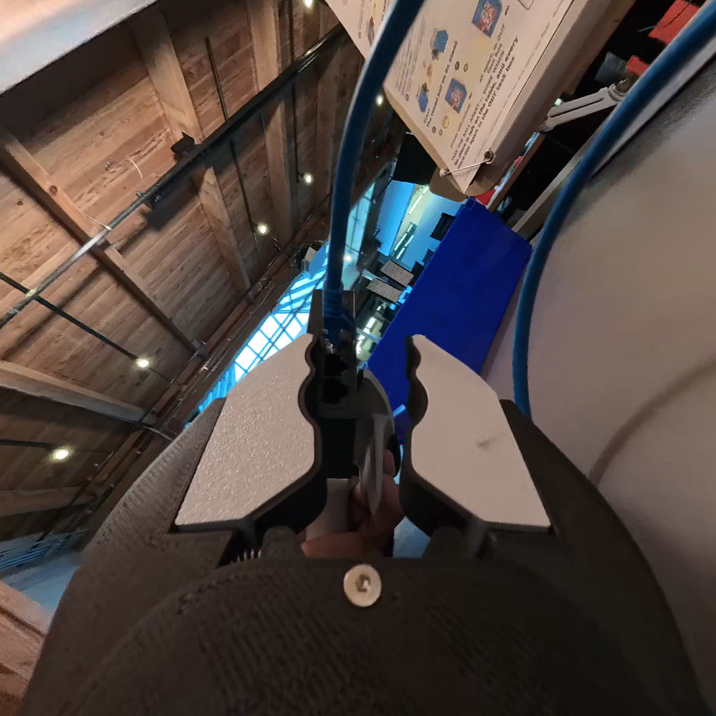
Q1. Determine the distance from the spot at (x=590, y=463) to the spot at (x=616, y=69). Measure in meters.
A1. 2.19 m

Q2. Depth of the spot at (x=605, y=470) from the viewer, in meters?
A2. 0.12 m

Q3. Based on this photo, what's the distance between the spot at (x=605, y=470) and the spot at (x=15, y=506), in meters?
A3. 5.21 m

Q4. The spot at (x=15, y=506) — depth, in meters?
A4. 3.48 m

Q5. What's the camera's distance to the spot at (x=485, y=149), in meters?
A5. 0.33 m

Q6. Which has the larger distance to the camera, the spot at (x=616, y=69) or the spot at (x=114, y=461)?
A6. the spot at (x=114, y=461)

